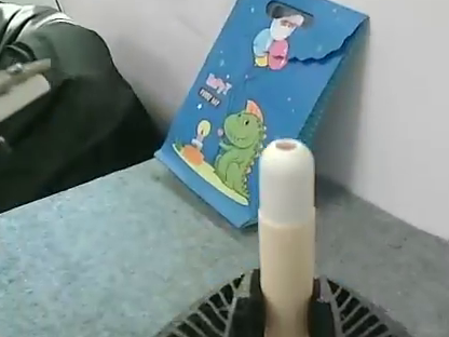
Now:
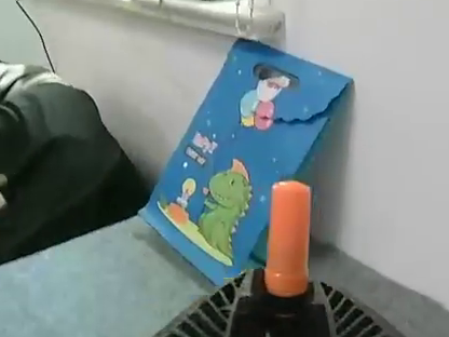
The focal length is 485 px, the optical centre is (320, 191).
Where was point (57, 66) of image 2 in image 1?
[65, 6]
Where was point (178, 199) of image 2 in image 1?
[193, 141]
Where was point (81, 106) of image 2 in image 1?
[92, 46]
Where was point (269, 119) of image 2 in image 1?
[283, 58]
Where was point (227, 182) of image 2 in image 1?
[241, 123]
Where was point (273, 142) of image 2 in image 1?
[287, 81]
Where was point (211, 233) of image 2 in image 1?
[226, 174]
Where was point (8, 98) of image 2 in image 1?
[19, 39]
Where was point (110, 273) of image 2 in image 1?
[130, 212]
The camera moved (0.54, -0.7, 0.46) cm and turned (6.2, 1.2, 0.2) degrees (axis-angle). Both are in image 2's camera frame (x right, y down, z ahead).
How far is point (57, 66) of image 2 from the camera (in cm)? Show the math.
Match in image 1: (65, 6)
Lens distortion: small
Without the rotation = (65, 6) rotated by (-6.2, -1.2, -0.2) degrees = (60, 63)
Shift in x = 60 - 57 = 3 px, too small to triangulate
Depth by eye ~ 104.1 cm
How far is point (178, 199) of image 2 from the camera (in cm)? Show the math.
Match in image 1: (193, 141)
Lens distortion: small
Without the rotation = (193, 141) rotated by (-6.2, -1.2, -0.2) degrees = (183, 194)
Shift in x = 183 - 178 = 5 px, too small to triangulate
Depth by eye ~ 60.3 cm
